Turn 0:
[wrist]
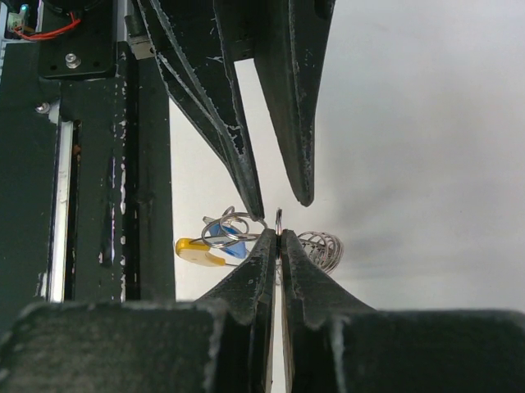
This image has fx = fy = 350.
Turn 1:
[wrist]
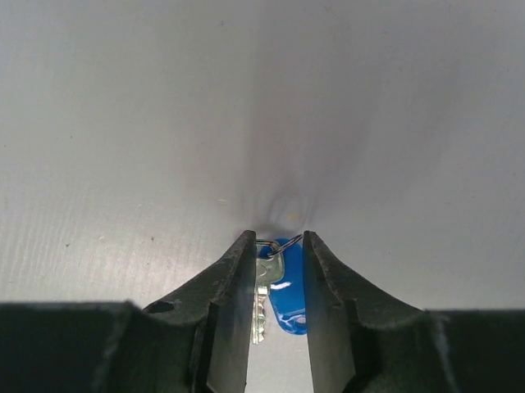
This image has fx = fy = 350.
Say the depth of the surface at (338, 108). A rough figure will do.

About 0.15 meters.

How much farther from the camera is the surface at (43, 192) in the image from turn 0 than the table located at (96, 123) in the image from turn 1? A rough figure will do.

0.16 meters.

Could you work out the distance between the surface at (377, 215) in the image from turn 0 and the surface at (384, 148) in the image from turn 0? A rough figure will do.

About 0.07 meters.

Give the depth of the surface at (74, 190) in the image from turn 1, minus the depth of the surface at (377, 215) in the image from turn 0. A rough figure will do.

-0.15 meters.

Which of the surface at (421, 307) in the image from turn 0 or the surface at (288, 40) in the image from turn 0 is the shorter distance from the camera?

The surface at (288, 40) in the image from turn 0.

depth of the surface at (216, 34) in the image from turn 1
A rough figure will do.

About 0.14 meters.

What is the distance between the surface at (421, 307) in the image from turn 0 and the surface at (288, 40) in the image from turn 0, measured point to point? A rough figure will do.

About 0.25 meters.

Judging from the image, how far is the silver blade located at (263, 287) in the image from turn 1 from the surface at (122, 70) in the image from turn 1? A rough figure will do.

About 0.11 meters.

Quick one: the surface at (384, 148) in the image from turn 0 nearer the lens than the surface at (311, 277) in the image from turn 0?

No.

